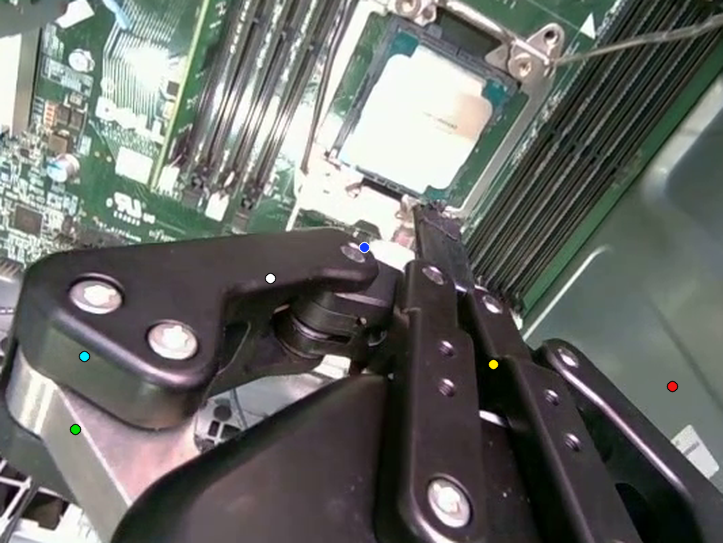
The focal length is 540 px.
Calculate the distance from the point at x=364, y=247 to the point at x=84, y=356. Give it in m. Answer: 0.065 m
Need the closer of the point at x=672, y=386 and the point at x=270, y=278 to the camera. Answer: the point at x=270, y=278
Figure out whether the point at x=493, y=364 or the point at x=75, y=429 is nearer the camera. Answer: the point at x=75, y=429
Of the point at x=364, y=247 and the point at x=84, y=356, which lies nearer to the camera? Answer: the point at x=84, y=356
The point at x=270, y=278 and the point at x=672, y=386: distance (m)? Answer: 0.135 m
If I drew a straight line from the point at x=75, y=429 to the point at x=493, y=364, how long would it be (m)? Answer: 0.071 m
